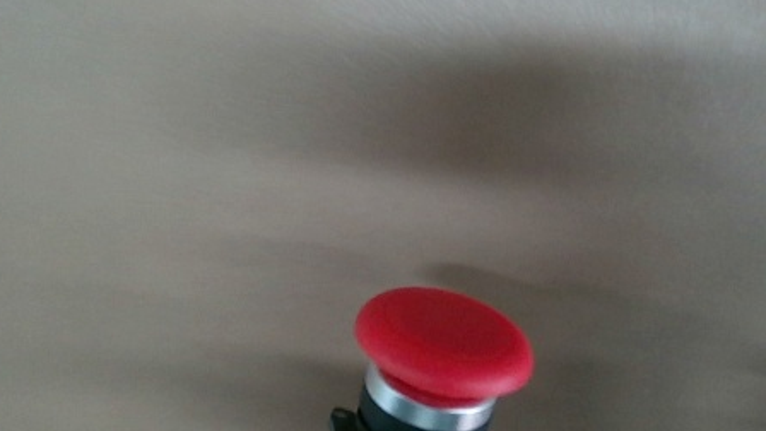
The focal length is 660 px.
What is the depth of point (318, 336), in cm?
19.5
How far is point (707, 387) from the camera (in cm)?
18.4
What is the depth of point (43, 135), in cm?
18.8
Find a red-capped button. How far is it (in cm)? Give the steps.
Position in the image: (441, 346)
Edges: (361, 347), (529, 347)
Apparent size = 529 - 361 = 168 px
True size: about 3.6 cm
Depth = focal length * true size / apparent size = 660 * 3.6 / 168 = 14.1 cm
